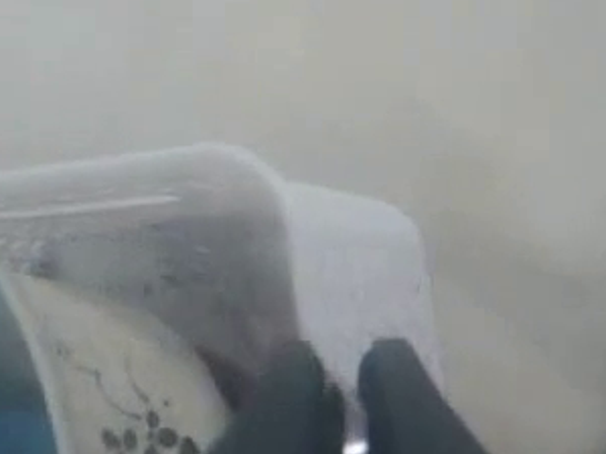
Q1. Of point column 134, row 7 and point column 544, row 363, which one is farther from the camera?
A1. point column 134, row 7

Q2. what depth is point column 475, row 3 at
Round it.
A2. approximately 25 centimeters

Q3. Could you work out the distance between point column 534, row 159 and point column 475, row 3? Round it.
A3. approximately 4 centimeters

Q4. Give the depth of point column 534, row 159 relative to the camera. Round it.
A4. approximately 25 centimeters

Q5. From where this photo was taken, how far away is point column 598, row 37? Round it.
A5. approximately 24 centimeters

